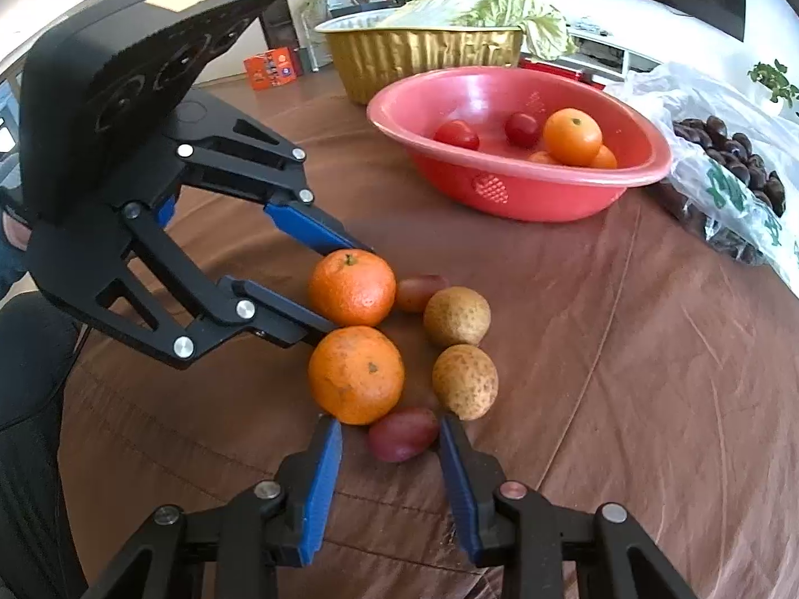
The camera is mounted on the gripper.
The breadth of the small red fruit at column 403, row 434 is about 0.018 meters.
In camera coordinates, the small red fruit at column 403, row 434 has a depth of 0.117 meters.
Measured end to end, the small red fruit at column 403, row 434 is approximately 0.026 meters.
